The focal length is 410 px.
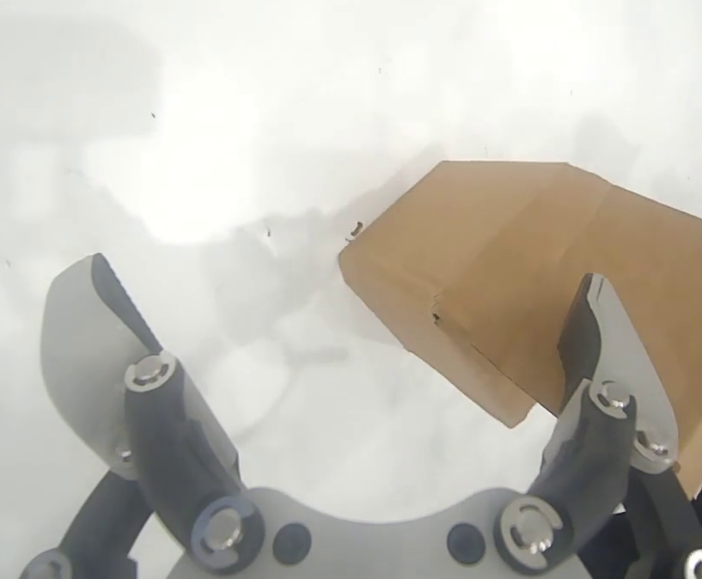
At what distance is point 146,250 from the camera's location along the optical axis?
0.565ft

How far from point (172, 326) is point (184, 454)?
0.410ft

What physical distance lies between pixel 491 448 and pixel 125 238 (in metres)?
0.27

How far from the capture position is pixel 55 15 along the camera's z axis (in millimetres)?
138

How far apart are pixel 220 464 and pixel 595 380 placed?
76 mm

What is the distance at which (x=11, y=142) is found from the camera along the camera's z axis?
145 mm

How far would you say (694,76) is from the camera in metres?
0.28

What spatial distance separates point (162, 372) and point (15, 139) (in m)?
0.12

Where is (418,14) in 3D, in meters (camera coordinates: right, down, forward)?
(0.032, -0.133, 0.186)

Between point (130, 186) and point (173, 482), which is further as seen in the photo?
point (130, 186)

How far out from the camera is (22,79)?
5.52 inches

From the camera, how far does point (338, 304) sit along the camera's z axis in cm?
21.5

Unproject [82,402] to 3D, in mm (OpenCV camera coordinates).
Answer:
(-49, 21, 79)

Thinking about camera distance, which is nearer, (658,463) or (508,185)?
(658,463)

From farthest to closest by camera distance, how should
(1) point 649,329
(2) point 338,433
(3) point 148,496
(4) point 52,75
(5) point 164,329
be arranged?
1. (2) point 338,433
2. (5) point 164,329
3. (4) point 52,75
4. (1) point 649,329
5. (3) point 148,496

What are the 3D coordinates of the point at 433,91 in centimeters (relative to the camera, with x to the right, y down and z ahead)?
(4.2, -10.1, 20.0)

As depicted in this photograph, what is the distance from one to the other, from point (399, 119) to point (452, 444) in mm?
213

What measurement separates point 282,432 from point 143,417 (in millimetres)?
159

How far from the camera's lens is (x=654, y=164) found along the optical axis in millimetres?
292

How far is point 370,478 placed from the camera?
260mm

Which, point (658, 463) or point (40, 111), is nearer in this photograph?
point (658, 463)

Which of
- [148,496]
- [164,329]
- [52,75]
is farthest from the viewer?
[164,329]

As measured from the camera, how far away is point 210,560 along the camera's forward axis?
0.189ft
